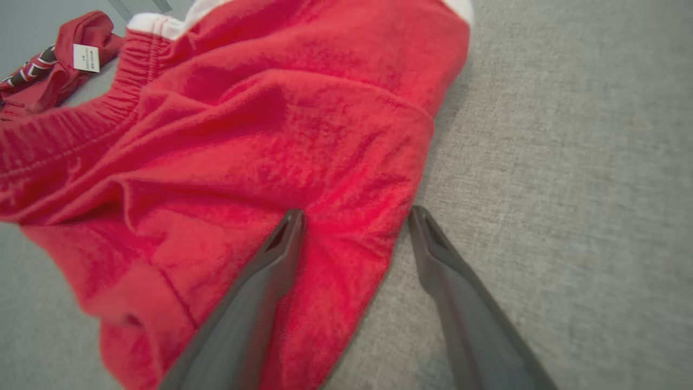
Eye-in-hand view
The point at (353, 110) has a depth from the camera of 0.093 m.
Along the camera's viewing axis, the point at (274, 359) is 0.079 m out.
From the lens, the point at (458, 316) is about 0.066 m away.
